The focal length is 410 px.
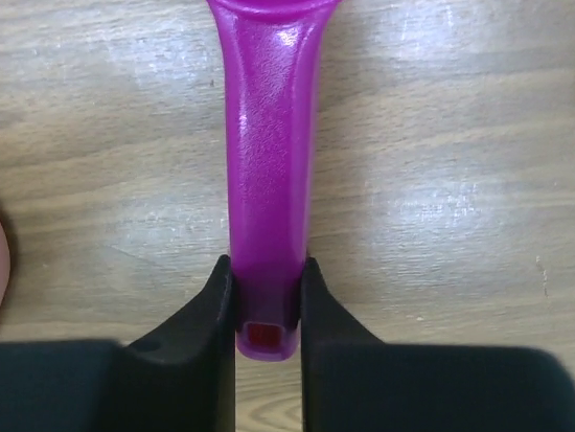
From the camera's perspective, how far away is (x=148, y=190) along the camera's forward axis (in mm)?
148

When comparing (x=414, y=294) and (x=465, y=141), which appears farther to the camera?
(x=414, y=294)

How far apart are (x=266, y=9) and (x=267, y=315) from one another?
0.08m

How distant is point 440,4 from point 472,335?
0.12 metres

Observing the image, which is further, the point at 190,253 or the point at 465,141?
the point at 190,253

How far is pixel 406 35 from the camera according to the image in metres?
0.12

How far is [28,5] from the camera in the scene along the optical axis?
0.426 feet

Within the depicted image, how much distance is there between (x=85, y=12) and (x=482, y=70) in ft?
0.42

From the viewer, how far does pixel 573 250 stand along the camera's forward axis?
0.470 ft

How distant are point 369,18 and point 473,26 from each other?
0.03 metres

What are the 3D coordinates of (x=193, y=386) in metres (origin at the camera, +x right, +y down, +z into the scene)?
(-0.011, 0.020, 0.048)

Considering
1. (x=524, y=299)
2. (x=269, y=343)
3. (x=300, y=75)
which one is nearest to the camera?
(x=300, y=75)

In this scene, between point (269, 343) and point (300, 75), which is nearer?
point (300, 75)

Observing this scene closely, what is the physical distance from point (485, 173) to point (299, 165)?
7.0 centimetres

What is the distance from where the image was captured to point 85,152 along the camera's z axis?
0.14 metres

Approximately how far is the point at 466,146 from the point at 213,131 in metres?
0.08

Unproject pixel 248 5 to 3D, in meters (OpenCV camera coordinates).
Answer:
(-0.008, -0.045, 0.087)

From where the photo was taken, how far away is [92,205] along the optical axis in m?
0.15

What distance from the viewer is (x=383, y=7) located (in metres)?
0.12

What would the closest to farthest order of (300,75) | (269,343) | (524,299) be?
1. (300,75)
2. (269,343)
3. (524,299)

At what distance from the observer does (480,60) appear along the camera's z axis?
0.411 feet

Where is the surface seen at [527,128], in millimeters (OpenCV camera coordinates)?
(77, -28, 131)

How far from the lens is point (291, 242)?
115mm
